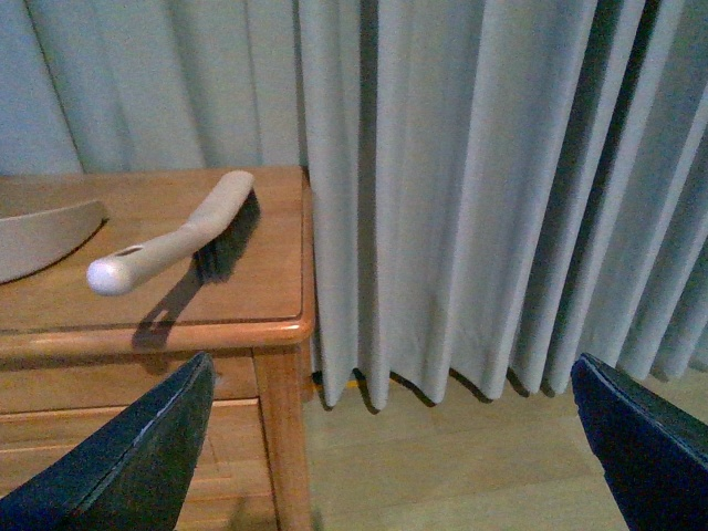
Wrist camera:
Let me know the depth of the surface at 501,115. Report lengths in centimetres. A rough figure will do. 67cm
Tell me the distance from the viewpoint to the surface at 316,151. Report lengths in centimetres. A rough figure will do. 67cm
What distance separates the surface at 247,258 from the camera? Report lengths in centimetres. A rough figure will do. 46cm
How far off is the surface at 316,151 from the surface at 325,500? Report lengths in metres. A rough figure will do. 0.64m
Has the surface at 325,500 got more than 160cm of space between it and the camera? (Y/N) N
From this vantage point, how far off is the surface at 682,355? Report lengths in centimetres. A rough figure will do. 103cm
